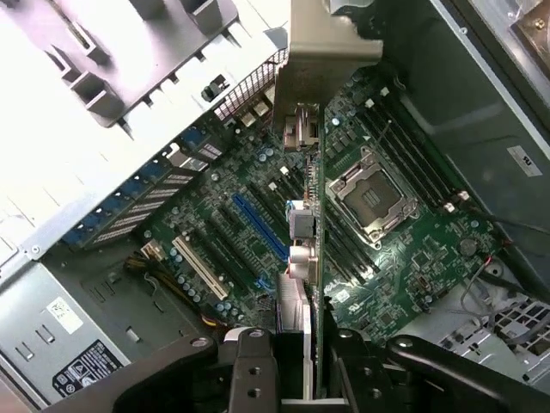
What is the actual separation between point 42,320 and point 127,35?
31.3 centimetres

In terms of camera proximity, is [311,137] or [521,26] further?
[521,26]

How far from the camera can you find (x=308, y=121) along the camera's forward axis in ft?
0.399

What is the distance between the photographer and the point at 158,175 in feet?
0.892

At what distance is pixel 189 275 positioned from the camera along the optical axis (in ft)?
1.268

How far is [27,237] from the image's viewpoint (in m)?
0.233

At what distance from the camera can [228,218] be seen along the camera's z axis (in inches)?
14.72

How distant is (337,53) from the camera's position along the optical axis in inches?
3.36

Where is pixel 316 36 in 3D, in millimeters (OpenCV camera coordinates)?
(11, -44, 84)

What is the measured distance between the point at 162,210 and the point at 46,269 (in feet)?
0.503

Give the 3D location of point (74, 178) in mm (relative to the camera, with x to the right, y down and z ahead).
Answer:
(-237, -38, 397)

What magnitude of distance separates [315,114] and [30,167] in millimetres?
410

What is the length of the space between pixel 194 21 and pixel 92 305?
304 mm

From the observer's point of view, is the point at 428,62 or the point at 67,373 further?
the point at 428,62

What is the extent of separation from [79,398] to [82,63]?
0.412 meters

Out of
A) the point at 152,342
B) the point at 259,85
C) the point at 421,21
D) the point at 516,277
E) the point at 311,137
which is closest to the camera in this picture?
the point at 311,137

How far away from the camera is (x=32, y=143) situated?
0.395 m

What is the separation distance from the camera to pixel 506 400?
0.247 ft

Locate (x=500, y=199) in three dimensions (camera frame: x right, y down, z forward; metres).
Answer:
(0.232, -0.012, 0.343)

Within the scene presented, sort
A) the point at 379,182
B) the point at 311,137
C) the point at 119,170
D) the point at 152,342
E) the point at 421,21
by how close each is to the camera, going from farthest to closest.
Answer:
1. the point at 379,182
2. the point at 152,342
3. the point at 421,21
4. the point at 119,170
5. the point at 311,137

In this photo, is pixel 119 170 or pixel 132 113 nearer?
pixel 119 170

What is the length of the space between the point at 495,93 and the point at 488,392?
0.233 metres

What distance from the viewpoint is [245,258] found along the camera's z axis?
38.5cm
